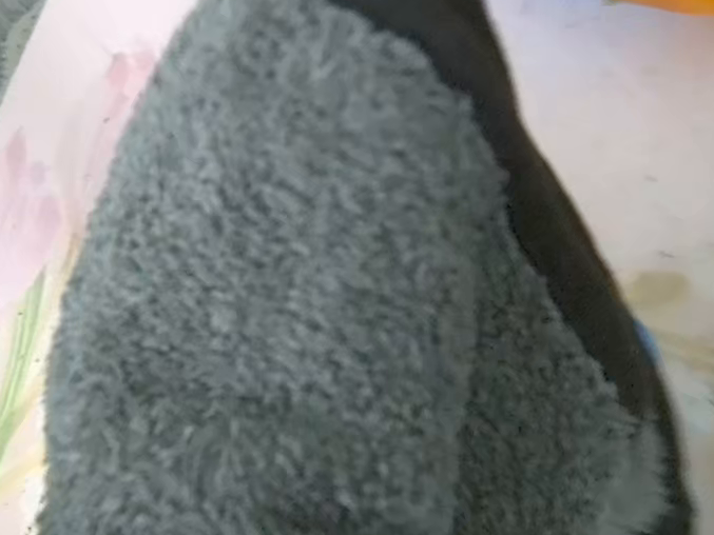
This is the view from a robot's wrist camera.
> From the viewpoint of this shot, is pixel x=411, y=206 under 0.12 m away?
Yep
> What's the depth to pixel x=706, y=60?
About 0.195 m
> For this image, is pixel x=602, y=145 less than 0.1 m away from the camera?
Nope
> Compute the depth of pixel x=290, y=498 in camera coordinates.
About 0.073 m
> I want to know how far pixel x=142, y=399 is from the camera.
About 0.074 m
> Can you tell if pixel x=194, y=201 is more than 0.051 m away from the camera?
Yep
